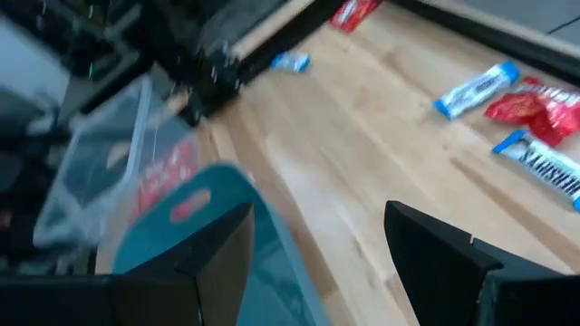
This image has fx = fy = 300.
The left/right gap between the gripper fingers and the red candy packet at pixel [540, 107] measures 23 centimetres right.
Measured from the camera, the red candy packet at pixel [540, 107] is 29 centimetres away.
